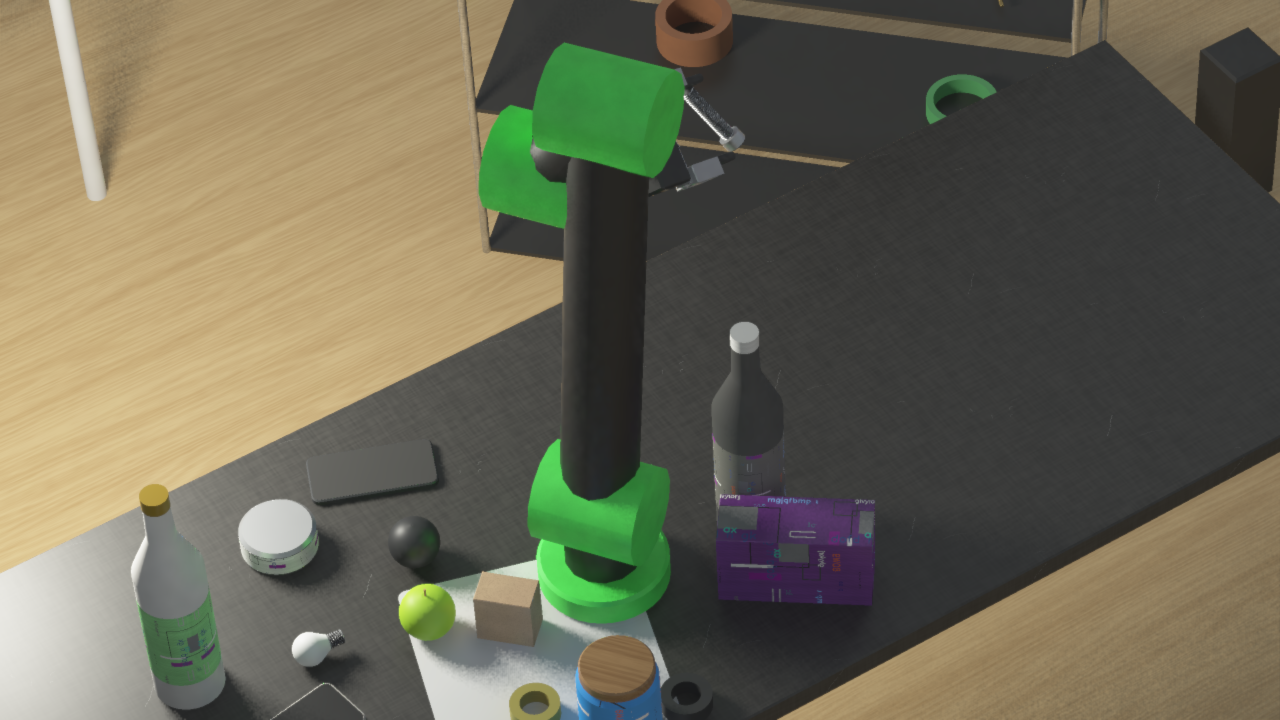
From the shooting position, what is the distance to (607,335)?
4.341 meters

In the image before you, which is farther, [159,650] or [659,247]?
[659,247]

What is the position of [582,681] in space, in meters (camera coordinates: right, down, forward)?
(-0.059, 0.329, 4.367)

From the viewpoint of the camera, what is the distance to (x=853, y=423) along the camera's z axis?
4.747 m

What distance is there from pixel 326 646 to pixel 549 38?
4.737 ft

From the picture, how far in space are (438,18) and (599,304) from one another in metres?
1.942

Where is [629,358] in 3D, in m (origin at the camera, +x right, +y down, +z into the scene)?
(-0.011, -0.002, 4.371)

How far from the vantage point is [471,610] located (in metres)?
4.588

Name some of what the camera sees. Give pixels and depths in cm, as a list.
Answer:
- ball (414, 542): 459.2 cm
- box (508, 609): 451.1 cm

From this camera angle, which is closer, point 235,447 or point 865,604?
point 865,604

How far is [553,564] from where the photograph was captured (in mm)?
4581

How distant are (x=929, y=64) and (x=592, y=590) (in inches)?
54.05

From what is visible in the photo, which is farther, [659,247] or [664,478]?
[659,247]

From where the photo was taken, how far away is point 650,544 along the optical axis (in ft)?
14.882

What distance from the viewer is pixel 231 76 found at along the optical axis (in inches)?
241.27

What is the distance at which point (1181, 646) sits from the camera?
5341 millimetres

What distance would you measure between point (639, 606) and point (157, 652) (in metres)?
0.515

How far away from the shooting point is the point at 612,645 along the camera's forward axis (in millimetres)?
4395
